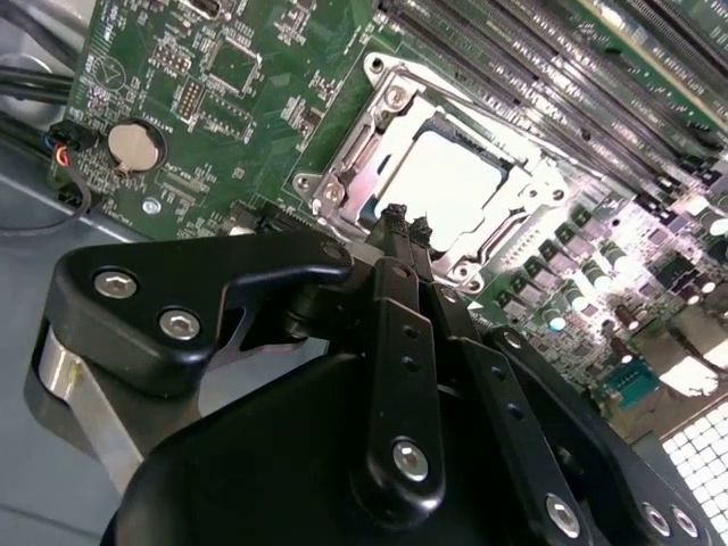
Check whether the distance from the camera to the surface at column 146, row 178 is below 30 cm. True or false?
true
distance from camera to the surface at column 80, row 297, in cm? Use a full sentence.
The surface at column 80, row 297 is at a depth of 6.7 cm.
Would you say the surface at column 87, row 479 sits under 28 cm away from the camera? True or false?
true
Tell me the distance between the camera and the surface at column 148, row 437. (in cm) Use a full sentence.
The camera is separated from the surface at column 148, row 437 by 6.5 cm.
